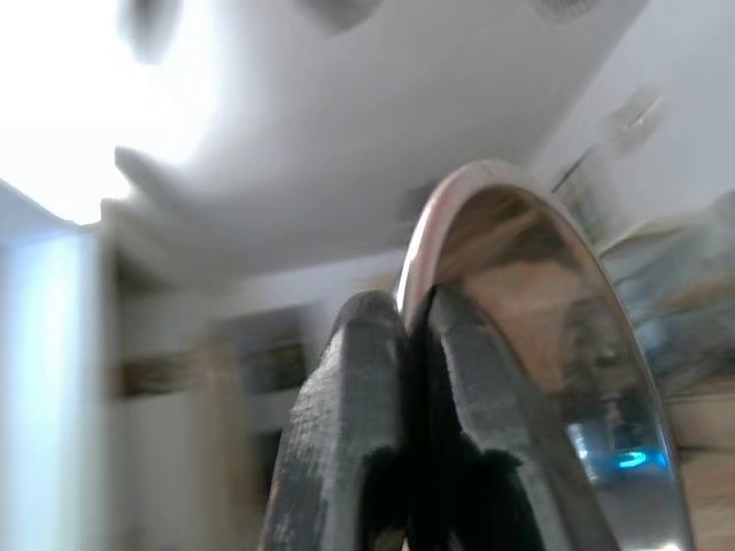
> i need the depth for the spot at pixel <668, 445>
18.1cm
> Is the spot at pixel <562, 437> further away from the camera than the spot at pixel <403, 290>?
No
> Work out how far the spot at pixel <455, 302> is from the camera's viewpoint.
8.1cm
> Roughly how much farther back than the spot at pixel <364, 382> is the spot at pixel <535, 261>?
11.1cm
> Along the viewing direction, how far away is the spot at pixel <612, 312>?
18.3cm
